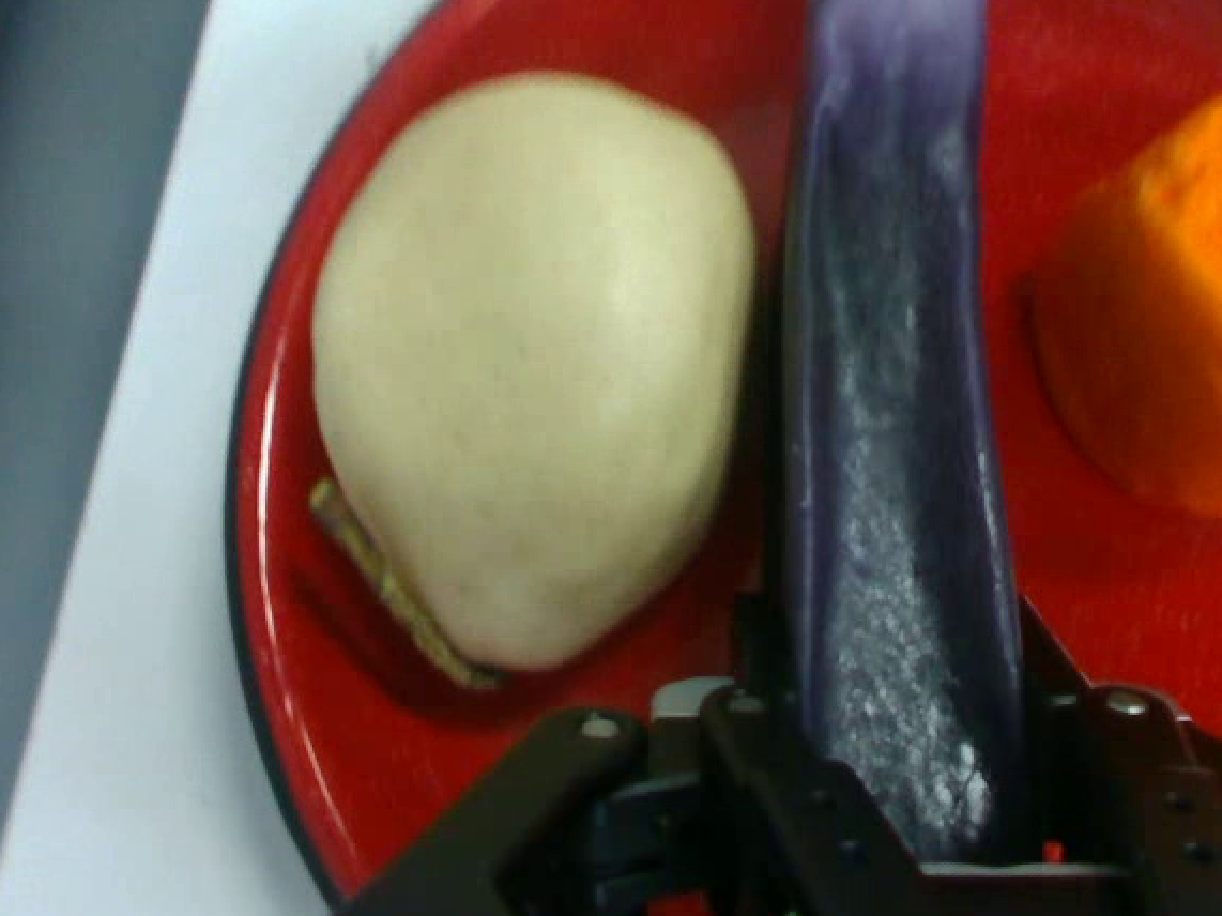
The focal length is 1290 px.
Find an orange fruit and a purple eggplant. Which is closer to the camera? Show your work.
Orange fruit: at (1212, 324), depth ≈ 19.1 cm
Purple eggplant: at (895, 540), depth ≈ 16.1 cm
Comparison: 16.1 < 19.1
Answer: purple eggplant
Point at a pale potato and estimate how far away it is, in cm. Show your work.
Position in the image: (527, 360)
Edge pixels: (485, 667), (565, 73)
Span in pixels = sqrt((565 - 485)^2 + (667 - 73)^2) = 599 px
True span ≈ 9.8 cm
Depth = focal length * true span / span in pixels = 1290 * 9.8 / 599 = 21.1 cm
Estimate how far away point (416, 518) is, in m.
0.20
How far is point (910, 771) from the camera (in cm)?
15.1
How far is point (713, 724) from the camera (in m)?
0.13
